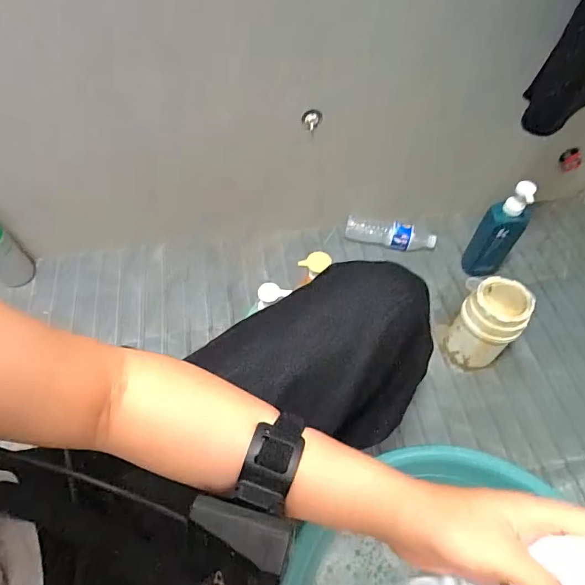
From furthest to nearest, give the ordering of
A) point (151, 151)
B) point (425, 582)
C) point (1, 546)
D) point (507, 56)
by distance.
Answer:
point (151, 151)
point (507, 56)
point (425, 582)
point (1, 546)

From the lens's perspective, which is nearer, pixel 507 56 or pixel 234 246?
pixel 507 56

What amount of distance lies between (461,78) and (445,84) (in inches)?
0.92

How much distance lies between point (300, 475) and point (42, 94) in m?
0.64

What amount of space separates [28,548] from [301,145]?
63.4 cm

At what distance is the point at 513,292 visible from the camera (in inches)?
30.09

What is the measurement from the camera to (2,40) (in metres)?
0.53

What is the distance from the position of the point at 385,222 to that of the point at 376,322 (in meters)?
0.65

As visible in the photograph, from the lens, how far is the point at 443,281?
0.98 meters

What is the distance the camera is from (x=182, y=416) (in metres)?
0.29

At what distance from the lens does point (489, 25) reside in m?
0.49

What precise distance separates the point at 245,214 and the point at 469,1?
54.4 cm

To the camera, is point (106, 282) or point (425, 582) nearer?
point (425, 582)

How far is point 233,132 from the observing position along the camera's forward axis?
0.65 metres

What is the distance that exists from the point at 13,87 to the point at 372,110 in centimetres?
51.9

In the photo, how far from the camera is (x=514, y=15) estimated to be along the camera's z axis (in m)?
0.50

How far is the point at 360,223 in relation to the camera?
1.00m

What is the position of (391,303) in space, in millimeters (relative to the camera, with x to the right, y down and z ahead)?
(96, 11, 405)

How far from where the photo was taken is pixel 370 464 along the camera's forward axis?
283 mm

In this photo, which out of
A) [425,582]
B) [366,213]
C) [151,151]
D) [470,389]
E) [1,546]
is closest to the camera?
[1,546]

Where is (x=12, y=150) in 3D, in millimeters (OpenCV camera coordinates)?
(-469, -239, 701)

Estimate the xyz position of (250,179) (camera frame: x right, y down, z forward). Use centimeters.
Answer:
(-7.8, -20.9, 77.8)

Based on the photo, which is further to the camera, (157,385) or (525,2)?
(525,2)
